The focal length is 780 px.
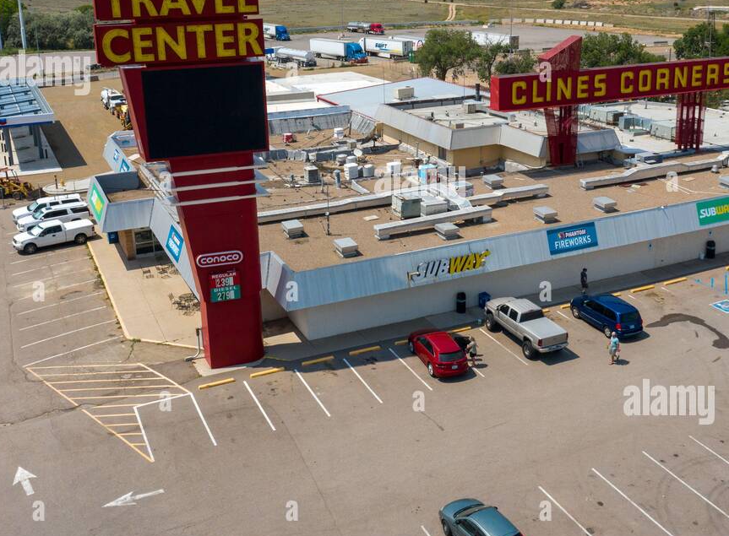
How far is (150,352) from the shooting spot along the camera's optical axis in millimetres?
31948

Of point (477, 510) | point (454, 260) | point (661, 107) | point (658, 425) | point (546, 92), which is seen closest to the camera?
point (477, 510)

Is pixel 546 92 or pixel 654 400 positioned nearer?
pixel 654 400

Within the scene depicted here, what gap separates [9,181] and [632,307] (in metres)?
44.0

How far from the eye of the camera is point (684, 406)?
1047 inches

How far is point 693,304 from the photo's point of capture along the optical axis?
34214 mm

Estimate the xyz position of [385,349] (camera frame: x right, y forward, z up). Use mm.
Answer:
(869, 31173, -3250)

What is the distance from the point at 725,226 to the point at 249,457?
90.9ft

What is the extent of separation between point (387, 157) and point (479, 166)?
5720 millimetres

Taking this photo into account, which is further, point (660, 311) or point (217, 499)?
point (660, 311)

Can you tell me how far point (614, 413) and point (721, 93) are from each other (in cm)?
5446

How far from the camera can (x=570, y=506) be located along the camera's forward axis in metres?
21.8

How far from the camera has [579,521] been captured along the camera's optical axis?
21160mm

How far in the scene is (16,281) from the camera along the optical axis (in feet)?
131

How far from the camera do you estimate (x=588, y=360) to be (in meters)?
29.8

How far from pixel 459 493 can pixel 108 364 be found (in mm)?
15570

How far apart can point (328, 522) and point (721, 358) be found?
56.3 feet

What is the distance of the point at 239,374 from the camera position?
97.7 ft

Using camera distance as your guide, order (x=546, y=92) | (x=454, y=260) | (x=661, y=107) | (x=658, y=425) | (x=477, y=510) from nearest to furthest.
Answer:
(x=477, y=510), (x=658, y=425), (x=454, y=260), (x=546, y=92), (x=661, y=107)

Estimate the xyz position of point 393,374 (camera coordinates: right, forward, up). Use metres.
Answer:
(1.10, 29.32, -3.97)

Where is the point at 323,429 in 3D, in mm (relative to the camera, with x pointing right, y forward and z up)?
(-1303, 26069, -5294)

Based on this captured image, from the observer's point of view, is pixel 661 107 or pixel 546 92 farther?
pixel 661 107

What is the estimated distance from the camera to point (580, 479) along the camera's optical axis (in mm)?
22919
